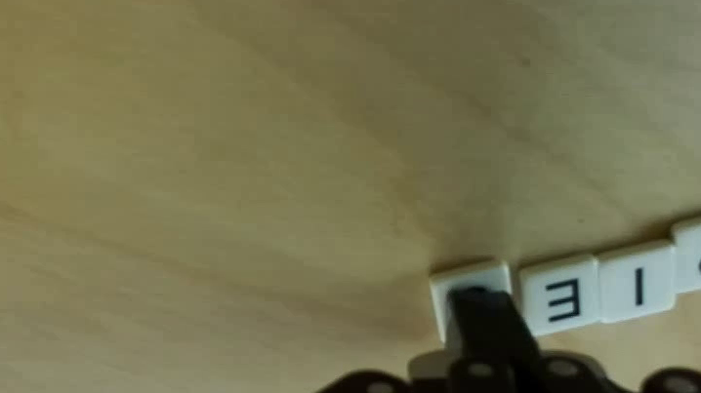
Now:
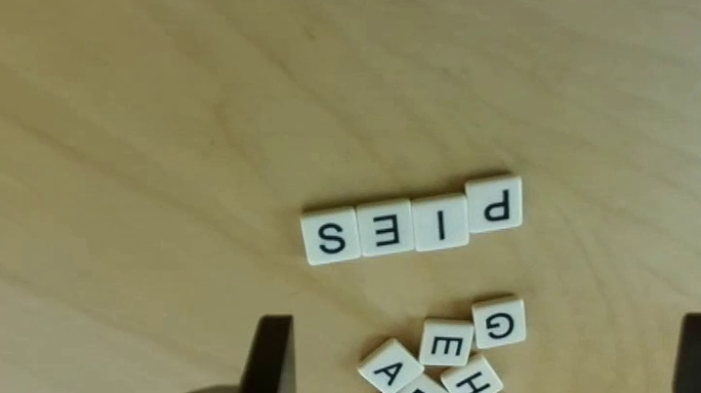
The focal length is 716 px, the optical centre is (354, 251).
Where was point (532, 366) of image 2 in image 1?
out of view
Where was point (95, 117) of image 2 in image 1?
[239, 228]
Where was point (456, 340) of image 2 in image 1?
out of view
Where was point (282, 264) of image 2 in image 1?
hidden
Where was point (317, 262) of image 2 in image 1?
hidden
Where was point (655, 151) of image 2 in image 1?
out of view
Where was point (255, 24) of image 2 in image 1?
[444, 62]
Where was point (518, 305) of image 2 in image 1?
out of view
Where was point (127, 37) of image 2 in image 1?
[270, 115]
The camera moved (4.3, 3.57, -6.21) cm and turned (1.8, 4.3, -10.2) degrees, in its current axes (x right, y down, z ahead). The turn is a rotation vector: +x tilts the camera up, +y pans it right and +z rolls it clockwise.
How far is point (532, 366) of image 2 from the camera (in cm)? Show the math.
In image 1: out of view, so can't triangulate
Depth by eye: about 28.1 cm
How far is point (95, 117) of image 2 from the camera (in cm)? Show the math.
In image 1: (239, 228)
Lens distortion: small
Corrected for the turn = (239, 228) rotated by (-1.8, -4.3, 10.2) degrees = (188, 225)
Shift in y = 225 - 117 = 108 px
Pixels from centre = 225 - 251 = -26 px
Depth = (focal length * move down - pixels from centre * move ahead) / shift = (716 * 3.57 - (-26) * (-6.21)) / 108 = (2556.12 - 161.46) / 108 = 2394.66 / 108 = 22.2 cm
